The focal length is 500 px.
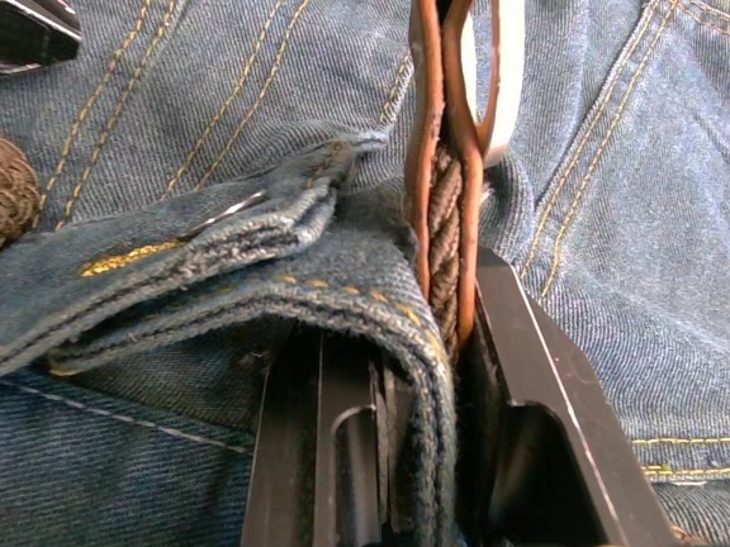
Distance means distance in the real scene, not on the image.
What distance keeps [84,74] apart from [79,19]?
1.7cm

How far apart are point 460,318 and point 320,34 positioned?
0.316 feet

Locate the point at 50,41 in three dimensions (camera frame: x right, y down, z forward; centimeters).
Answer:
(-6.9, -5.1, 10.7)

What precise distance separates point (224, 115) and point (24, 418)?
0.074 m

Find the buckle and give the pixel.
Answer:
[492, 63]

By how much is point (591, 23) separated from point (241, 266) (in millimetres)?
143

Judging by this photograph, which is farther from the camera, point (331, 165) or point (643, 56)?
point (643, 56)

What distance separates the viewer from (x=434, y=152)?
64 mm

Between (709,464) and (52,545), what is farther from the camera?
(709,464)

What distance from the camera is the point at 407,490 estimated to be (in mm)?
65

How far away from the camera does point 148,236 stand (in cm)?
7.8

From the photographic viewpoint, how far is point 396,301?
61 mm

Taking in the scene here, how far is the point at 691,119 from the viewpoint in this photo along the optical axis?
15.0 cm

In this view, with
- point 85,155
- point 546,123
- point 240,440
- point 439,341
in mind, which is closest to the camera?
point 439,341

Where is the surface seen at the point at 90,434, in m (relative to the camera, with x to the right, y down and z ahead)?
(-0.045, 0.027, 0.082)

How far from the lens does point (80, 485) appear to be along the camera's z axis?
0.078 meters

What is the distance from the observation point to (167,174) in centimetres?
10.9

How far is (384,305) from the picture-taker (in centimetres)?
6.1
